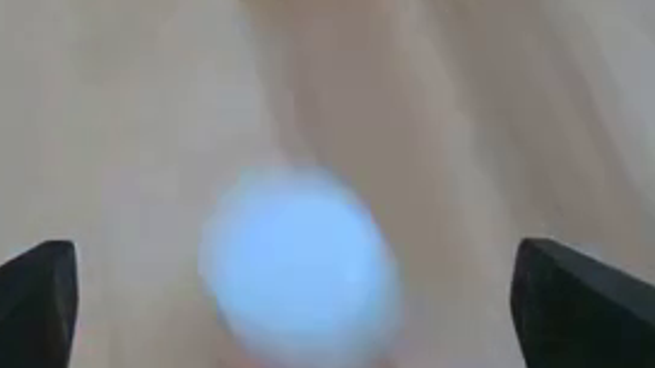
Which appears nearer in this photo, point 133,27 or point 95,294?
point 95,294

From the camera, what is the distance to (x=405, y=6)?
0.670 feet

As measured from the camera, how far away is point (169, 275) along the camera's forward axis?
170 millimetres

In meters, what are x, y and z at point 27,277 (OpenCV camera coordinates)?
(-0.035, 0.011, 0.087)

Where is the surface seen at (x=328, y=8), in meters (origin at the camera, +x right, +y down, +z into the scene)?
(0.000, -0.046, 0.202)

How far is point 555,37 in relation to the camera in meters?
0.204

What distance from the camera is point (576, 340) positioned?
0.310 ft

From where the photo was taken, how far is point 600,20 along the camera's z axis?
0.208 m

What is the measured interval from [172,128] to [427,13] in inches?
2.86

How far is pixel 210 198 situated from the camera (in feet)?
0.584

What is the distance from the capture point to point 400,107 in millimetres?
192

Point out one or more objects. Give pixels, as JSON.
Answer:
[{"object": "blurred white cap", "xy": [294, 270]}]

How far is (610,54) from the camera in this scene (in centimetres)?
20.4

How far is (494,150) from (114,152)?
0.090 metres

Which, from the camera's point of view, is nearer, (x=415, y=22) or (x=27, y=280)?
(x=27, y=280)

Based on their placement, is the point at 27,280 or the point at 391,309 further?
the point at 391,309

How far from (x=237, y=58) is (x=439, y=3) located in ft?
0.180

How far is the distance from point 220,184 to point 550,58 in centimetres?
8.8
